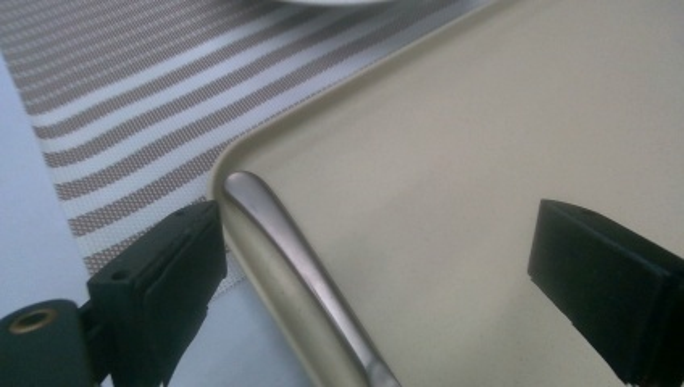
<question>So is pixel x=573, y=271 further from the camera than 4 cm, would you say?
a) No b) Yes</question>
<answer>b) Yes</answer>
<question>what is distance between pixel x=546, y=179 and pixel x=573, y=271
a) 6.3 cm b) 11.7 cm</question>
<answer>b) 11.7 cm</answer>
<question>Report the depth difference of pixel x=212, y=23 with respect to pixel x=605, y=174.
a) 2.7 cm b) 5.1 cm</question>
<answer>b) 5.1 cm</answer>
<question>Give me the direct distance from pixel x=212, y=23 to pixel x=481, y=23.
a) 7.5 cm b) 4.9 cm c) 17.8 cm d) 11.5 cm</question>
<answer>c) 17.8 cm</answer>
<question>I want the depth gap: how far behind pixel x=350, y=349 is pixel x=515, y=216?
a) 4.0 cm b) 2.7 cm</question>
<answer>b) 2.7 cm</answer>
